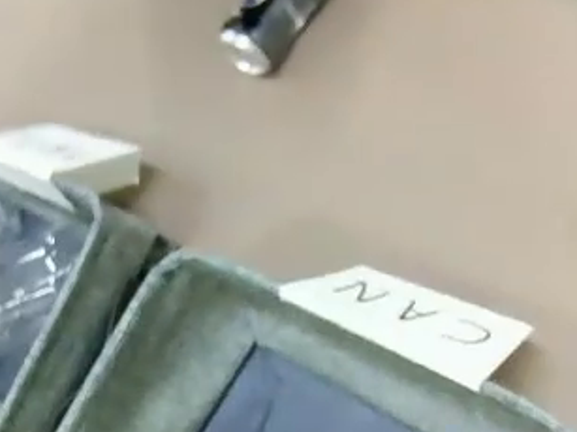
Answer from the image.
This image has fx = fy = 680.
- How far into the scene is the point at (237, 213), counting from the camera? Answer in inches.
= 21.6
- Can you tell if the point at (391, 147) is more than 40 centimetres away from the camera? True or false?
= True.
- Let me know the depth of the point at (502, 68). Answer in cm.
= 51.9
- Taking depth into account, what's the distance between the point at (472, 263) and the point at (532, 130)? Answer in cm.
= 11.4
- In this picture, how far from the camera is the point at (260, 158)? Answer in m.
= 0.562
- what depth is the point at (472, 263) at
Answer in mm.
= 464
